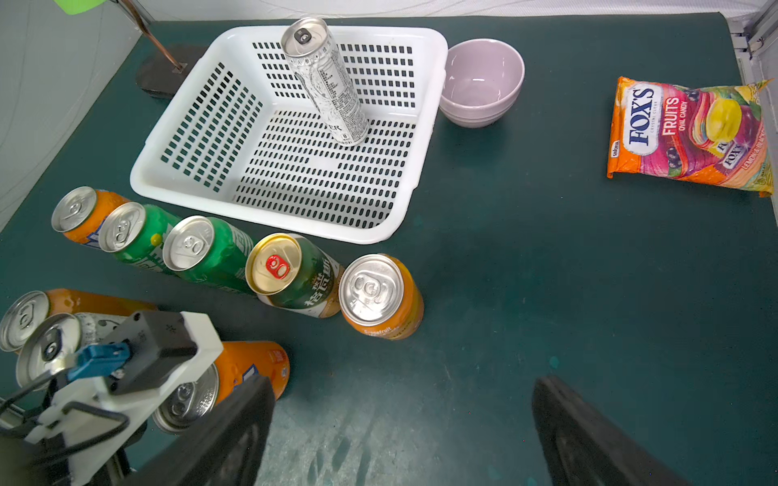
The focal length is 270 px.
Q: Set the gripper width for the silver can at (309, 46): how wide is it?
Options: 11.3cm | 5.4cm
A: 5.4cm
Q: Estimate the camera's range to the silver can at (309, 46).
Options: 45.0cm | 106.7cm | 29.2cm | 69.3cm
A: 29.2cm
